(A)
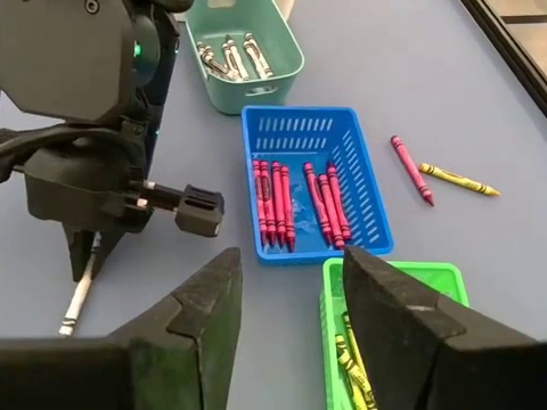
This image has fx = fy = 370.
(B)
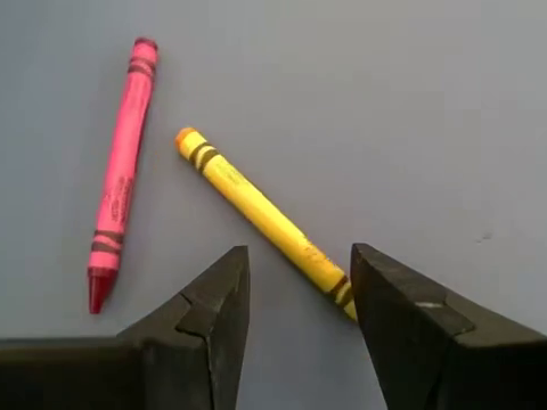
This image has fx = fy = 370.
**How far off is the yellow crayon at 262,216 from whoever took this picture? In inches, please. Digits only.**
4.5

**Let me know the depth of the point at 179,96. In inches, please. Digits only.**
5.2

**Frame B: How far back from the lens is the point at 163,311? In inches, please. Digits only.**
2.6

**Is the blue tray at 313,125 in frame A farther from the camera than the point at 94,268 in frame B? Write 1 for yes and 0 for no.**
1

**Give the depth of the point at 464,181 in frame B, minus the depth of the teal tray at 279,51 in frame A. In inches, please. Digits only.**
-11.5

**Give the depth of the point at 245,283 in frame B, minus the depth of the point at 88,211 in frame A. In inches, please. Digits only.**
-4.6

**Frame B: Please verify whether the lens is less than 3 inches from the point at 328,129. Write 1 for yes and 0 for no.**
0

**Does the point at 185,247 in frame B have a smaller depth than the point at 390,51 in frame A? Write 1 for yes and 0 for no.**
1

